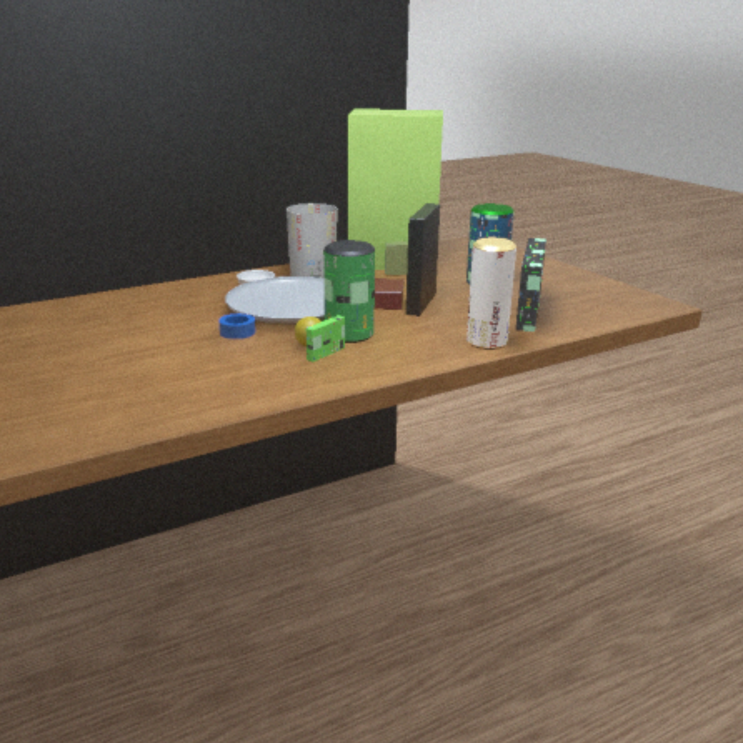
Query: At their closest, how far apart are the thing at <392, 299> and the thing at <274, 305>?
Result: 1.8 centimeters
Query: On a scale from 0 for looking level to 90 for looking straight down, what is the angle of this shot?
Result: 23 degrees
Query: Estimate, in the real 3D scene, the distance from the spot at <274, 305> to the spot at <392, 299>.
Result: 17.4 centimeters
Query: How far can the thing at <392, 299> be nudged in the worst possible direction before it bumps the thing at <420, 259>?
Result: 1.0 centimeters
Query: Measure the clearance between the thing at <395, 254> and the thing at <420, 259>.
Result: 9.8 centimeters
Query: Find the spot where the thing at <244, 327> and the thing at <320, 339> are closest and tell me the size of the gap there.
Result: 11.3 centimeters
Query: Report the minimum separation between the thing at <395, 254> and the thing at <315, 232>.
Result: 8.2 centimeters
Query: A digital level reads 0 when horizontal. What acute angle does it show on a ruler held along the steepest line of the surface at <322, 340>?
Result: 90 degrees
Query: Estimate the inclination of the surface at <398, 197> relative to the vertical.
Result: 0 degrees
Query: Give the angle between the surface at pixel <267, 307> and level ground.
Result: 5 degrees
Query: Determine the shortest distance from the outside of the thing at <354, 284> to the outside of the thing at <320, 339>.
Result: 1.0 centimeters
